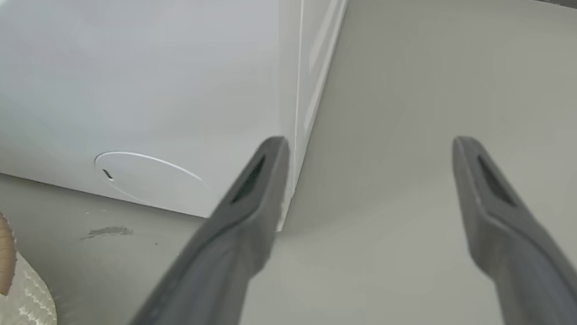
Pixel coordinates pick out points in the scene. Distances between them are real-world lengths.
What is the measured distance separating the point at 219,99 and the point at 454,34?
54.8 centimetres

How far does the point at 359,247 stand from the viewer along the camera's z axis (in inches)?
18.56

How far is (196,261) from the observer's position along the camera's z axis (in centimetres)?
8.0

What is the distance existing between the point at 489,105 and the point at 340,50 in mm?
247

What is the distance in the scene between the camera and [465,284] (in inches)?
17.50

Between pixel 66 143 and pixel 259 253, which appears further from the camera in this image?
pixel 66 143

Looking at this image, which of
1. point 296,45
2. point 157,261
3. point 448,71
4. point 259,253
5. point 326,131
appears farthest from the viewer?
point 448,71

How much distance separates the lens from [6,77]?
0.321 meters

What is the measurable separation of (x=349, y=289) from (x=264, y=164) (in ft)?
1.233

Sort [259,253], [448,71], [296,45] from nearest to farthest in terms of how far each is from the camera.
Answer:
[259,253] < [296,45] < [448,71]

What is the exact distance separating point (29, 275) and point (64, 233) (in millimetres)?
138

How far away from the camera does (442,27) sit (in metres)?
0.685

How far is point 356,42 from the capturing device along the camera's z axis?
66.5 cm

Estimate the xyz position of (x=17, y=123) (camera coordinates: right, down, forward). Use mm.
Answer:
(-220, -34, 379)

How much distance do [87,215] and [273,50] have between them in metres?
0.351

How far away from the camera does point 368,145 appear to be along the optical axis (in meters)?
0.550

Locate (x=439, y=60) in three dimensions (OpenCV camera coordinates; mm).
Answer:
(244, -167, 641)

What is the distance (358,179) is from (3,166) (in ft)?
1.231

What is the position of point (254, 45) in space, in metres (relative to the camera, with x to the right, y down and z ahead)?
(-0.019, -0.065, 0.232)

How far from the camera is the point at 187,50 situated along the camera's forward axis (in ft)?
0.815

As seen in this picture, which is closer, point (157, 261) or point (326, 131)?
point (157, 261)

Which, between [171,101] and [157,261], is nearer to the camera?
[171,101]

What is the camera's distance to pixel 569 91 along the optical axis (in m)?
0.600
